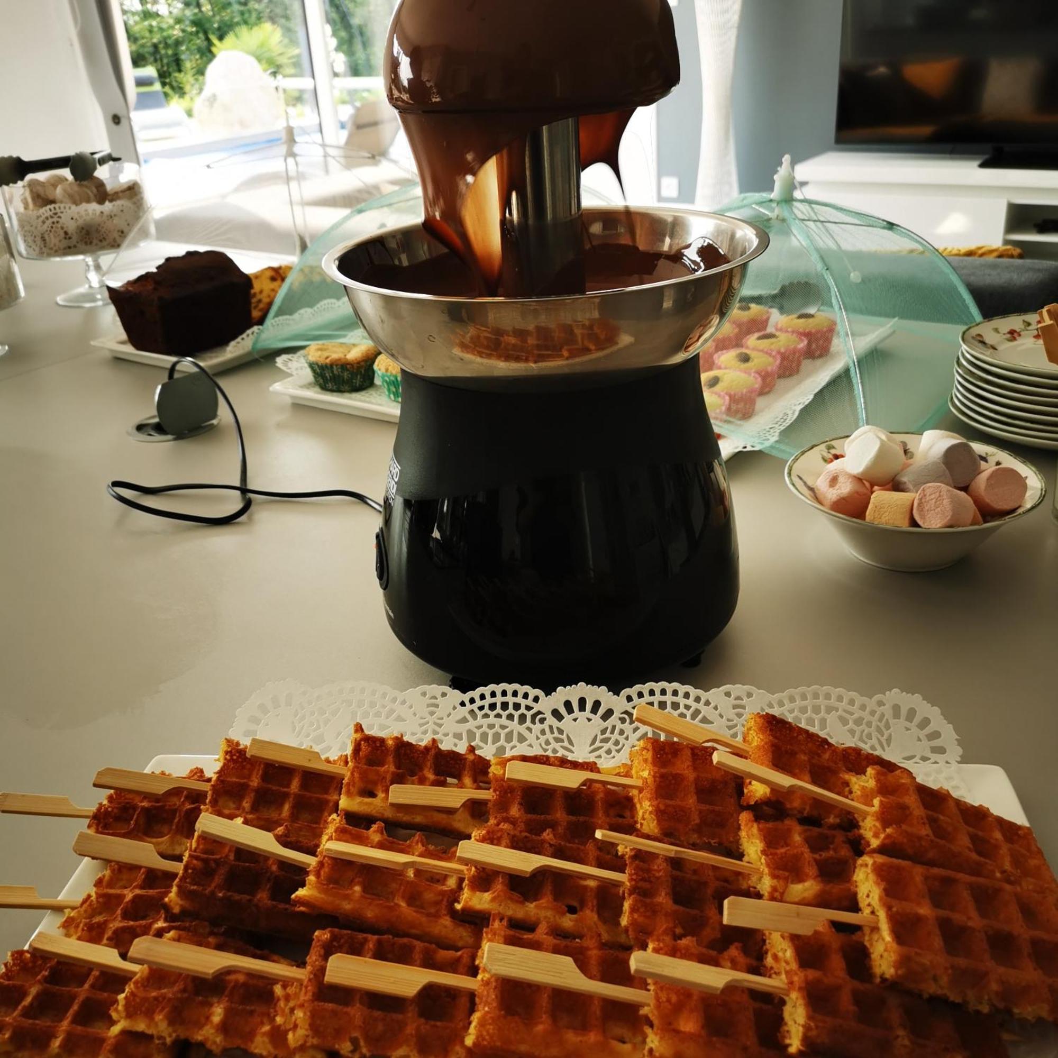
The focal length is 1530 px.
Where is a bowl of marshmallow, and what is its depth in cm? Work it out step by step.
Location: (913, 494)
Edge pixels: (786, 481), (1040, 500)
Apparent size = sqrt((1040 - 786)^2 + (500 - 481)^2) = 255 px
True size ≈ 14.8 cm
Distance = focal length * true size / apparent size = 1530 * 14.8 / 255 = 88.8 cm
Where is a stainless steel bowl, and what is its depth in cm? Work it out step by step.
Location: (513, 321)
Edge pixels: (361, 318), (741, 283)
Apparent size = sqrt((741 - 361)^2 + (318 - 283)^2) = 382 px
True size ≈ 17.9 cm
Distance = focal length * true size / apparent size = 1530 * 17.9 / 382 = 71.7 cm
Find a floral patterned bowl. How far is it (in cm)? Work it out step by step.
Location: (915, 537)
Edge pixels: (790, 489), (1036, 505)
Apparent size = sqrt((1036 - 790)^2 + (505 - 489)^2) = 247 px
True size ≈ 14.3 cm
Distance = focal length * true size / apparent size = 1530 * 14.3 / 247 = 88.6 cm
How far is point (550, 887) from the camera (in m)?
0.67
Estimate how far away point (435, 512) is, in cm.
76.6
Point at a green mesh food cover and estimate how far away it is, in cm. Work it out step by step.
Location: (833, 327)
Edge pixels: (721, 443), (922, 240)
Apparent size = sqrt((922 - 721)^2 + (443 - 240)^2) = 286 px
True size ≈ 20.4 cm
Distance = focal length * true size / apparent size = 1530 * 20.4 / 286 = 109.1 cm
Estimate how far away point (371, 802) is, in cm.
70.7
